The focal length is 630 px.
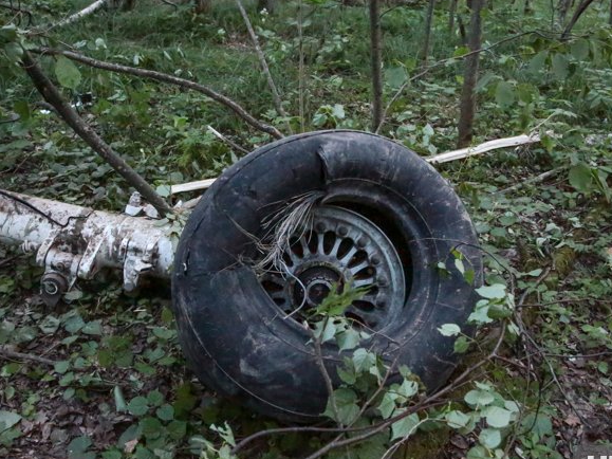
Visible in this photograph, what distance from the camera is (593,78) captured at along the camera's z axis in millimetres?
5374

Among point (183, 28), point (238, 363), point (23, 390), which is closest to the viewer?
point (238, 363)

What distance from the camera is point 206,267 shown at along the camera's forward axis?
2.46m

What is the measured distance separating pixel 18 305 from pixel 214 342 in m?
1.60

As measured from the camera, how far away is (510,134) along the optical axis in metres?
5.22

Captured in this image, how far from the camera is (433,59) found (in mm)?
6689

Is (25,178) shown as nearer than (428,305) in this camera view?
No

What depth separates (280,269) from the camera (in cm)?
266

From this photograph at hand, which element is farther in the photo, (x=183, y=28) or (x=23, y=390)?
(x=183, y=28)

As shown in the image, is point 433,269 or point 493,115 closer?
point 433,269

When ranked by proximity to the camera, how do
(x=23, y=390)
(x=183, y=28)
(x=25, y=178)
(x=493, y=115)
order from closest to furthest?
(x=23, y=390) → (x=25, y=178) → (x=493, y=115) → (x=183, y=28)

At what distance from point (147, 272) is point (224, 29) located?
5.33m

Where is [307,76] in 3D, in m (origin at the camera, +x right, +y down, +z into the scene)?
(0.01, -1.38, 5.68)

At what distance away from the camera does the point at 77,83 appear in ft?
8.63

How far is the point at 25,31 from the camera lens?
2.80m

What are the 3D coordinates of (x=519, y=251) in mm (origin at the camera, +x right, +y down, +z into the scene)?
(1208, 122, 3549)

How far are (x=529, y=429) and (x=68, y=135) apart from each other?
13.4 feet

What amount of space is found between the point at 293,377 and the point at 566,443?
120 cm

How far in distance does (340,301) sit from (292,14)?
699 centimetres

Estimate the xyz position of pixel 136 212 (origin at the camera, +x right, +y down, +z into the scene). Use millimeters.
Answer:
(-947, -98, 3544)

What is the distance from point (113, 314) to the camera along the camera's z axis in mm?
3313

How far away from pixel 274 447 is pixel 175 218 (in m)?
1.23

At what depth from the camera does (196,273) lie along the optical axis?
2450 millimetres
